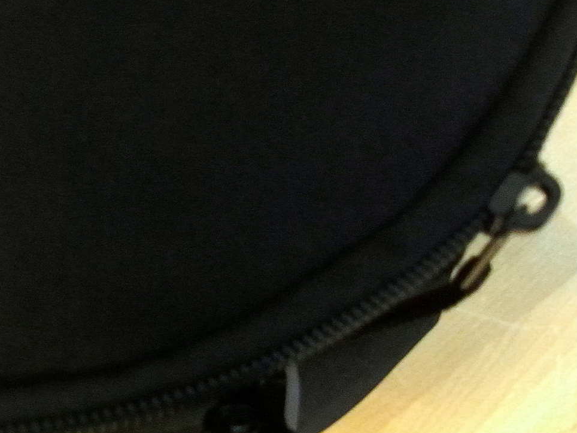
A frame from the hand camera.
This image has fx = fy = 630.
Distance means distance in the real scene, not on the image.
The vector from the point at [380, 402] to the point at [560, 423] has a length of 2 in.
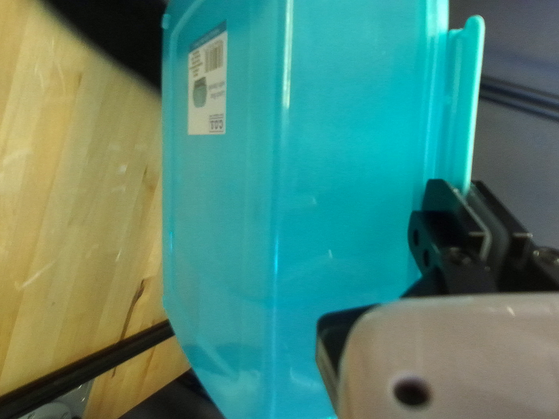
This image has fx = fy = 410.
The vector from the point at [525, 64] to the point at [82, 220] has a length of 31 in.
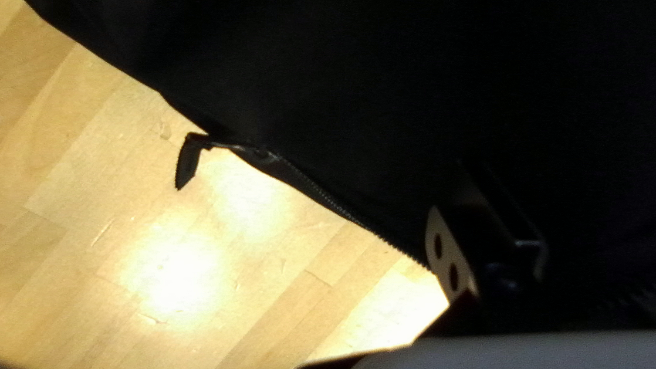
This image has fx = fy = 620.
The vector from the point at [61, 161] to the point at [66, 280] has a length of 3 in.
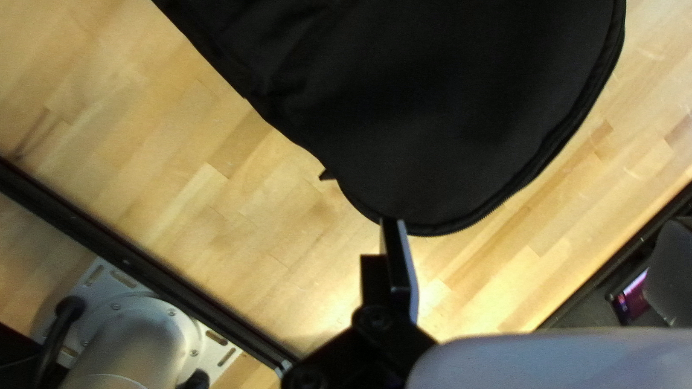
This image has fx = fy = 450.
The vector from the point at [394, 1] to the point at [581, 180] has a length of 12 in.
